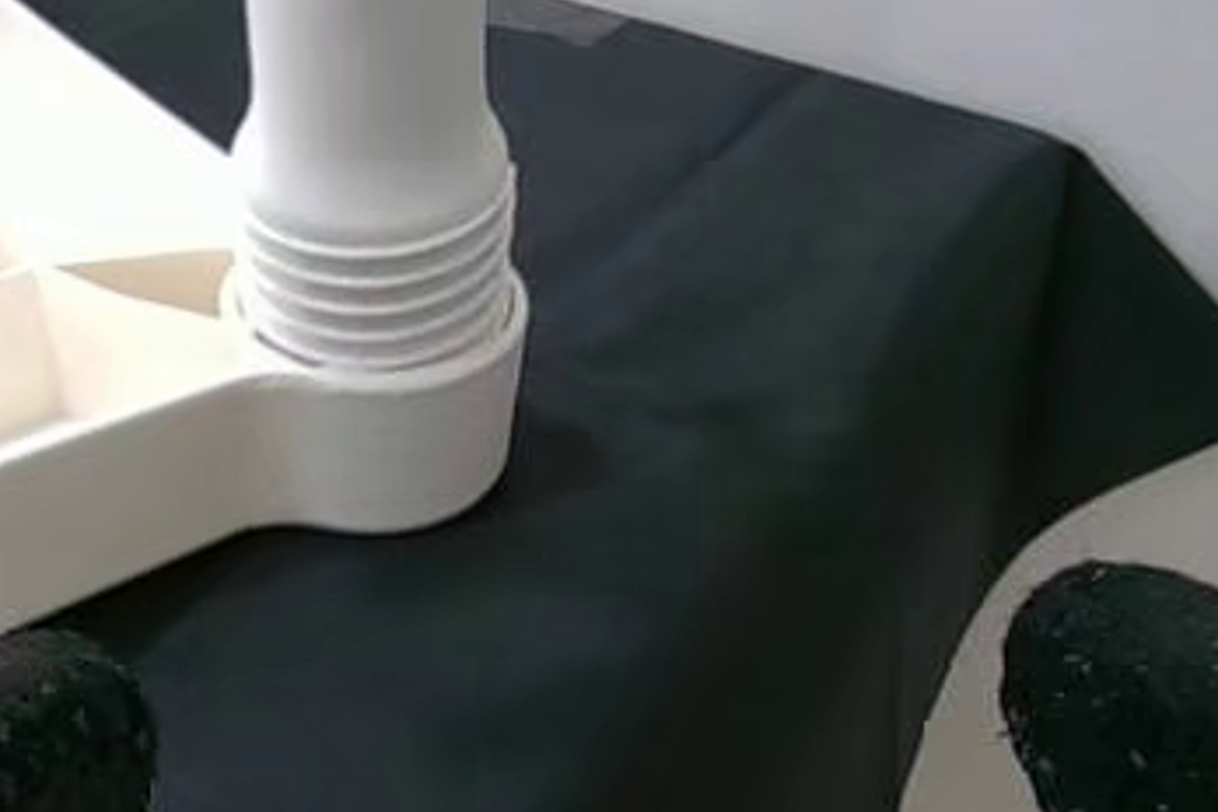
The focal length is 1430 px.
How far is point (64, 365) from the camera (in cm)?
29.0
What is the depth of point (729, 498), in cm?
29.8
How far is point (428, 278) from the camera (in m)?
0.252
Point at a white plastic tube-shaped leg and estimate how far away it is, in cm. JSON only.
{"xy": [372, 152], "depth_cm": 24.0}
